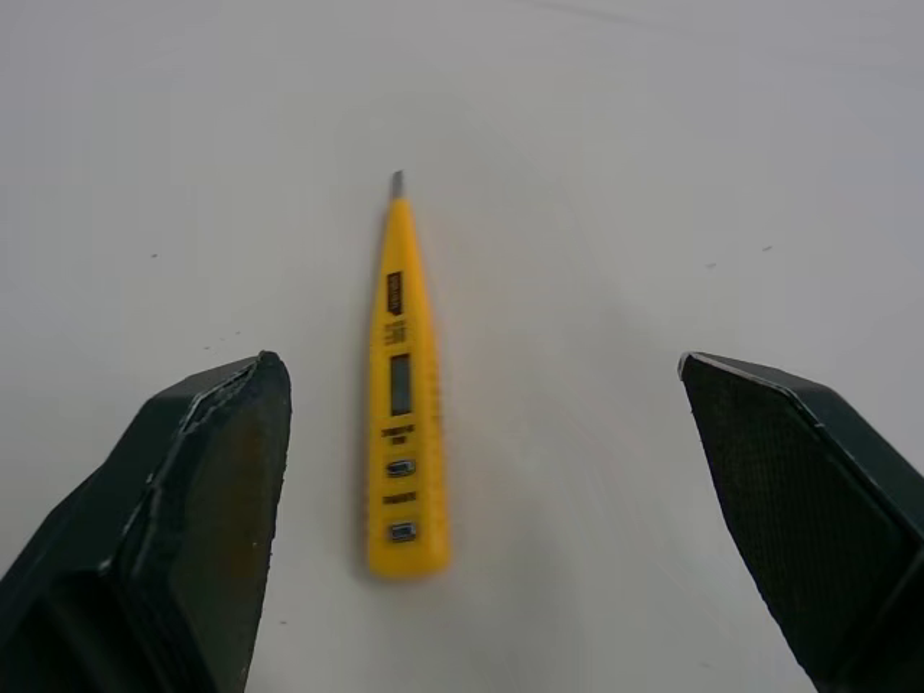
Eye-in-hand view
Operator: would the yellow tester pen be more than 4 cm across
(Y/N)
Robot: N.
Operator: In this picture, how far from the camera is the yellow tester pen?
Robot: Depth: 12.7 cm.
